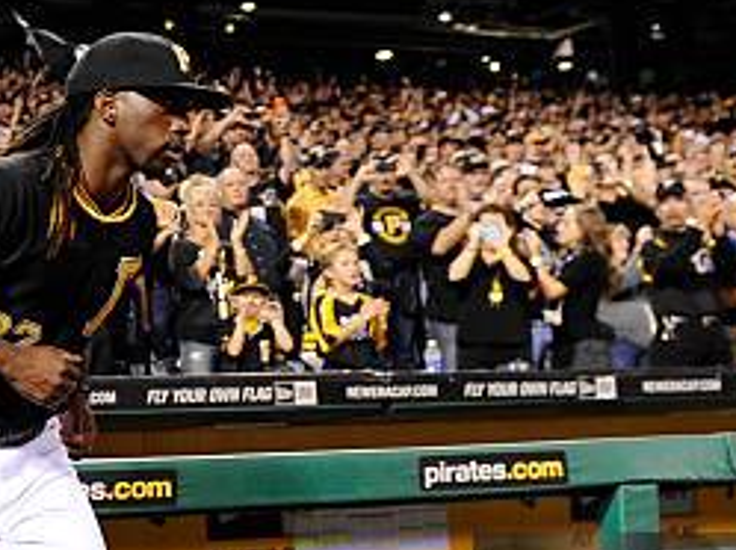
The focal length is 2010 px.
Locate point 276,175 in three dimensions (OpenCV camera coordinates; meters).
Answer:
(-0.64, -0.69, 13.99)

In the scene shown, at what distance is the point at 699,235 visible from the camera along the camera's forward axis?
38.2 feet

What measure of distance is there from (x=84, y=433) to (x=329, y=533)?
378cm

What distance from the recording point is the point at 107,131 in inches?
179

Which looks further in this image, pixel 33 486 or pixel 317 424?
pixel 317 424

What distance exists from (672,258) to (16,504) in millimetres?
7521

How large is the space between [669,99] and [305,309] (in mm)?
14691

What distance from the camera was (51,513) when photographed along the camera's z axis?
457cm

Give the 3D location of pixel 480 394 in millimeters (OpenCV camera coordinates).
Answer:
(547, 584, 9784)

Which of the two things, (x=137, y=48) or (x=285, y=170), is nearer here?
(x=137, y=48)

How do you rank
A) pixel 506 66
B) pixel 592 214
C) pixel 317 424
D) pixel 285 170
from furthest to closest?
pixel 506 66, pixel 285 170, pixel 592 214, pixel 317 424

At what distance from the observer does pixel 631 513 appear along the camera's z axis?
646 centimetres

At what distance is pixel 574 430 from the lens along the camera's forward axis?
10.3 metres

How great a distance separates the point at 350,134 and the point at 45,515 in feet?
44.2

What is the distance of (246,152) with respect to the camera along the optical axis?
12.1 meters

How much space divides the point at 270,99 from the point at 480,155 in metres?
4.79

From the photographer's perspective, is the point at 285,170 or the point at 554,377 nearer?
the point at 554,377

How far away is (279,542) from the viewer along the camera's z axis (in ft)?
27.6

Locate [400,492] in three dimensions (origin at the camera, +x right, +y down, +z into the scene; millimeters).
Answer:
(102, 683, 6288)

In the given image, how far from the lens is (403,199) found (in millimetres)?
12381

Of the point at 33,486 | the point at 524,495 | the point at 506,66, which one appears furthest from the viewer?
the point at 506,66

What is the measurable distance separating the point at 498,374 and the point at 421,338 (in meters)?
1.92

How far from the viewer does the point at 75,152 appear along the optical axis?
459 centimetres
